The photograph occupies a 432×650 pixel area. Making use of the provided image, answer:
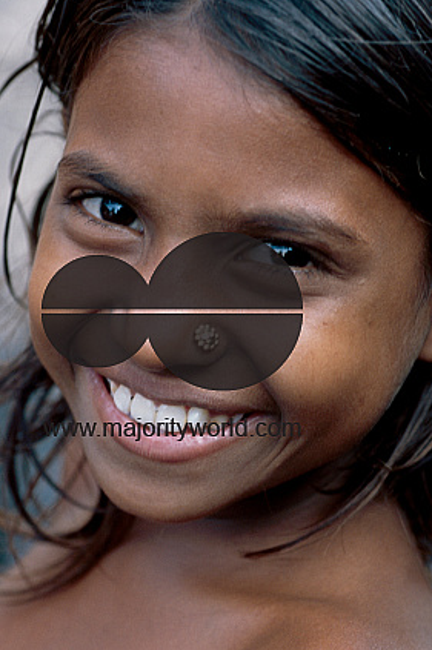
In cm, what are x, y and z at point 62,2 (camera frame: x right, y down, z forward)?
(-16, -34, 115)

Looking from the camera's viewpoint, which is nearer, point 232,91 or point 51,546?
point 232,91

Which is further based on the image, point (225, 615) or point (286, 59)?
point (225, 615)

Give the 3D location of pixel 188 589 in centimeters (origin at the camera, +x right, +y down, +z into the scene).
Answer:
(-3, 26, 109)

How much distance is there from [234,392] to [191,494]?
110 millimetres

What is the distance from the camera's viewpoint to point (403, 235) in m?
0.95

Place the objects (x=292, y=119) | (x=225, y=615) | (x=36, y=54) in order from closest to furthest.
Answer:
(x=292, y=119)
(x=225, y=615)
(x=36, y=54)

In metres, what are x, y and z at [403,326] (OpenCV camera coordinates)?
(0.17, 0.00, 0.97)

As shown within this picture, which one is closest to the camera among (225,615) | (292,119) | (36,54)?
(292,119)

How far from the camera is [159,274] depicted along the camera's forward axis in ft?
3.04

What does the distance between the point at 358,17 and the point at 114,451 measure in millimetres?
442

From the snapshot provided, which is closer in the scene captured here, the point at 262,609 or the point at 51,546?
the point at 262,609

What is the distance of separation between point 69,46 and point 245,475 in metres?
0.45

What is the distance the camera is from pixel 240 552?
1084 millimetres

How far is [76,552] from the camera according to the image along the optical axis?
1265mm

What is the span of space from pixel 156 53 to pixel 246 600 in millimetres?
511

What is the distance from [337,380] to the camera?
0.93 meters

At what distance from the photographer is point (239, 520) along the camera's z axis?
3.59 ft

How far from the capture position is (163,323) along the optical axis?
94cm

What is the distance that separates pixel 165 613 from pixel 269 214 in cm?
44

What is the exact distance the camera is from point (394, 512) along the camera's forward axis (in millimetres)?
1108

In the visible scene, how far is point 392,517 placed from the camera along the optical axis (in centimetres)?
110

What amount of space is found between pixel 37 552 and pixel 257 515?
0.42 meters
